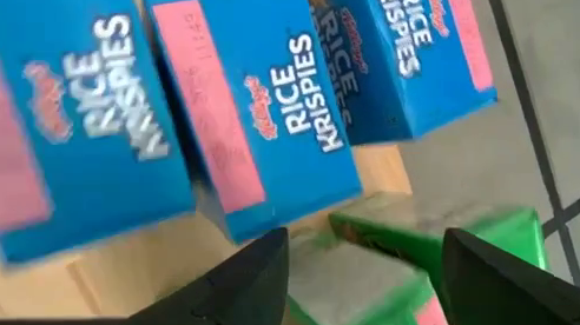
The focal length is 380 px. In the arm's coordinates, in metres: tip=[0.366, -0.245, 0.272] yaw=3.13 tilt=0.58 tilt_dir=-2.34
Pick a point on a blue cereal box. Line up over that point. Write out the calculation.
Blue cereal box: pixel (66, 150)
Spot straight below the gripper: (356, 242)
Offset right in the picture ≈ -0.074 m
Offset up in the picture ≈ 0.023 m
Picture right, in the arm's axes = (cos(yaw), sin(yaw)) = (cos(3.13), sin(3.13)) = (-1.000, 0.012)
Picture up, in the arm's axes = (-sin(yaw), cos(yaw)) = (-0.012, -1.000)
Move = offset right × picture right + offset up × picture up = -0.074 × (-1.000, 0.012) + 0.023 × (-0.012, -1.000) = (0.074, -0.024) m
New position = tip + move = (0.366, -0.245) + (0.074, -0.024) = (0.440, -0.269) m
Distance to move = √(0.074² + (-0.024)²) = 0.078 m
Lined up to begin with (within 0.02 m)? 0.078 ≥ 0.02, so no
